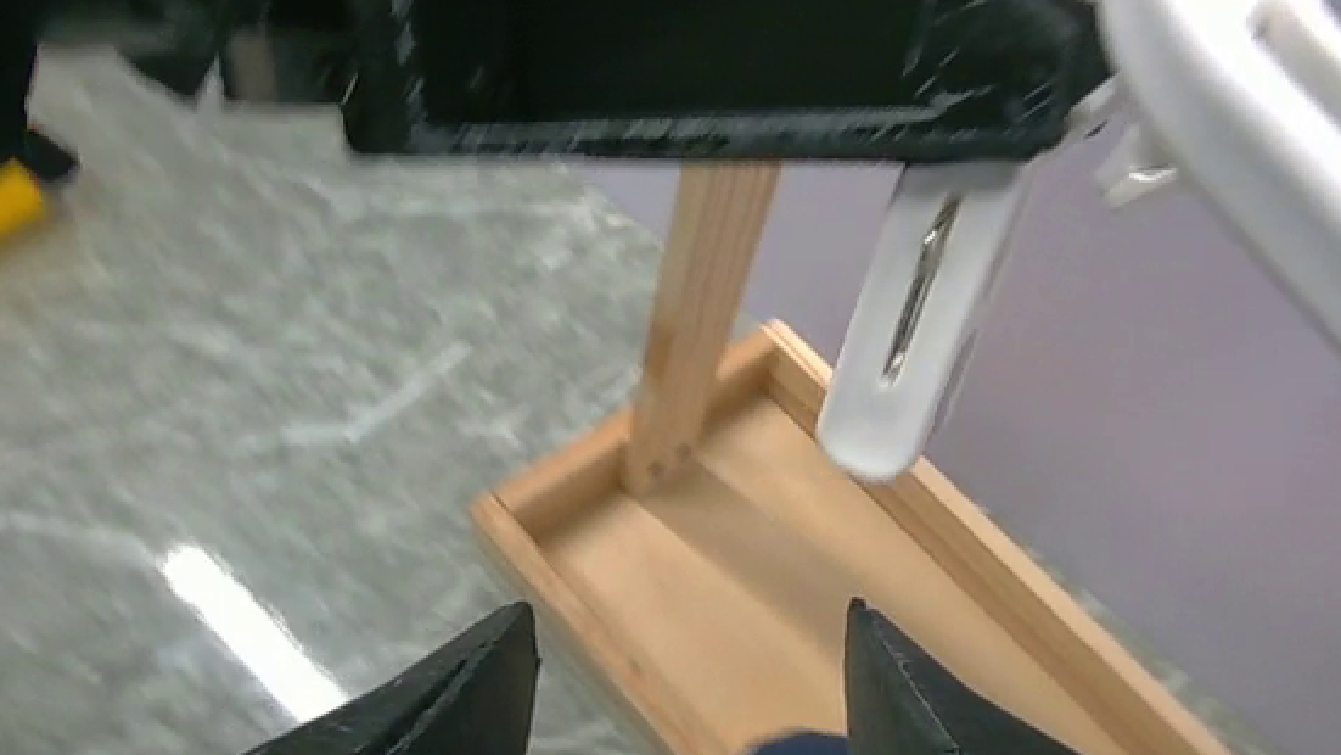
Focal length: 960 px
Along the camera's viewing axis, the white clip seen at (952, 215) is 117 mm out.
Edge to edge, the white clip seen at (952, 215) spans 16 mm.
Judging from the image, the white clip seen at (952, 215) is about 42 mm long.
